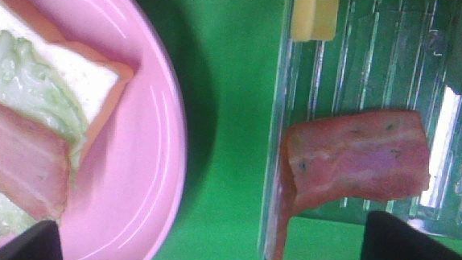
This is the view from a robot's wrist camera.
Which way would you flick the sandwich @ x=14, y=123, right or left from the camera's view, to shrink its gap to the bacon @ x=356, y=164? Right
After rotating this photo by 360 degrees, is the bacon @ x=356, y=164 to the left or right of the sandwich @ x=14, y=123? Right
